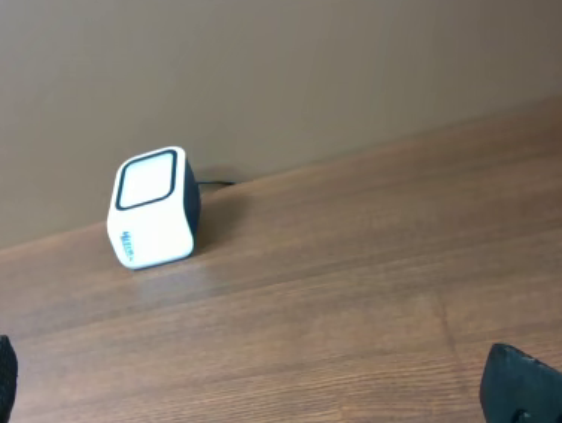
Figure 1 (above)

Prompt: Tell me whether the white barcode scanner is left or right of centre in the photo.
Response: left

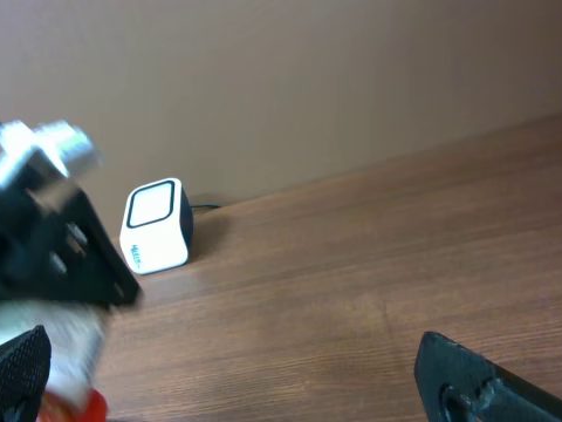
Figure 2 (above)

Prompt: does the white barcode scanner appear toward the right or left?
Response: left

